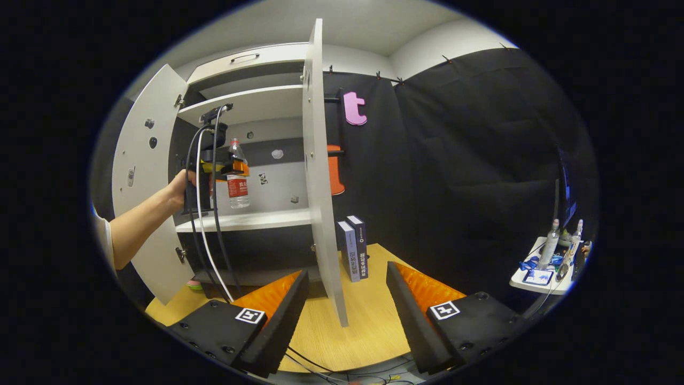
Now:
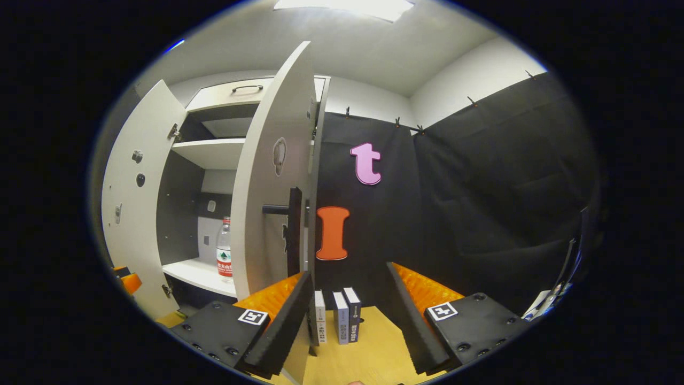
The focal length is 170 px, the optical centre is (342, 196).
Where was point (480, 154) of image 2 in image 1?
[457, 98]
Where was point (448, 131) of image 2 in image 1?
[425, 81]
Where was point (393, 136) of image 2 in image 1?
[375, 86]
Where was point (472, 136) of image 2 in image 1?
[449, 84]
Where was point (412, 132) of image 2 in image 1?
[393, 83]
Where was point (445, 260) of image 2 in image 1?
[436, 192]
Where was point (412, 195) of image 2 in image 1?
[397, 135]
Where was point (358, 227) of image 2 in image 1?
[351, 161]
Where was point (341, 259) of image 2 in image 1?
[339, 193]
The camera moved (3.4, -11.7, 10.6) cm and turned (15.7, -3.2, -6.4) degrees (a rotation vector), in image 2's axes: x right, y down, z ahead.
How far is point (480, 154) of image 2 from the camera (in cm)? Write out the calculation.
Same point in image 1: (457, 98)
Lens distortion: too large to triangulate
Depth ≈ 65.3 cm
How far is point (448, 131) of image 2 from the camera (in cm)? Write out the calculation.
Same point in image 1: (425, 81)
Lens distortion: too large to triangulate
Depth ≈ 86.4 cm
